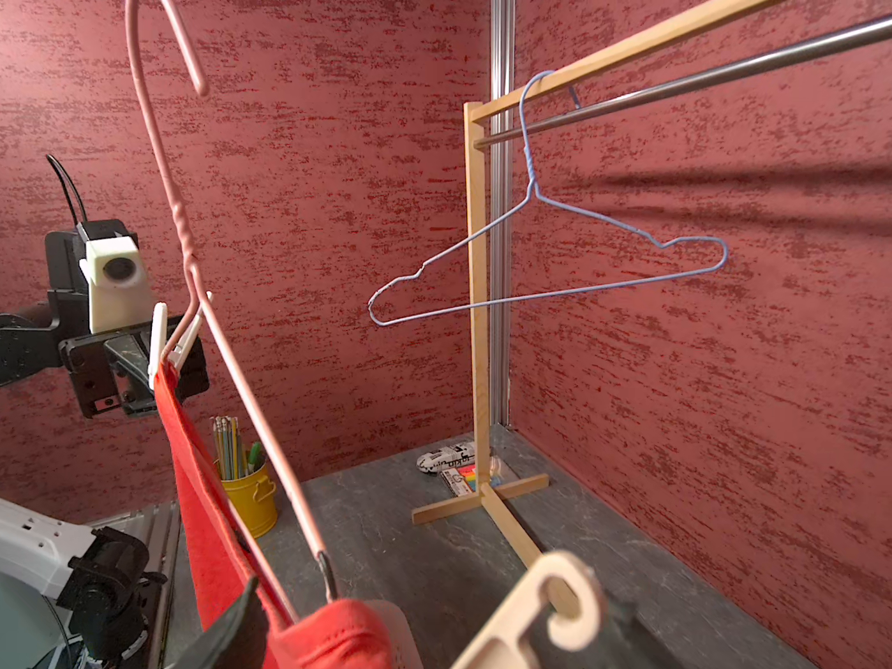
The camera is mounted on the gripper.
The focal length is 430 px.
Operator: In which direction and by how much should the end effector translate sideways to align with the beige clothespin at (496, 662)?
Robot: 15 millimetres to the right.
